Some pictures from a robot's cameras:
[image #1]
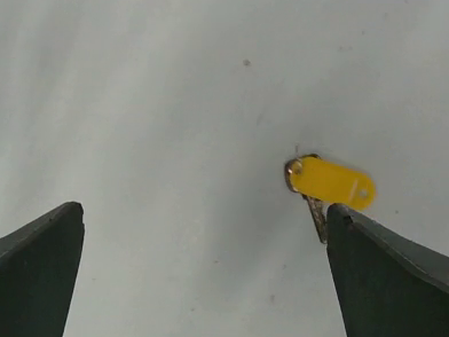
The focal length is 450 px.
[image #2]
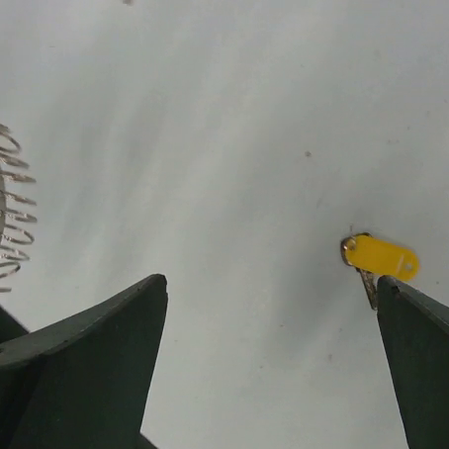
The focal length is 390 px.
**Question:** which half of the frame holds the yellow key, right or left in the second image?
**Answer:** right

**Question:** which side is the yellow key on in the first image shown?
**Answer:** right

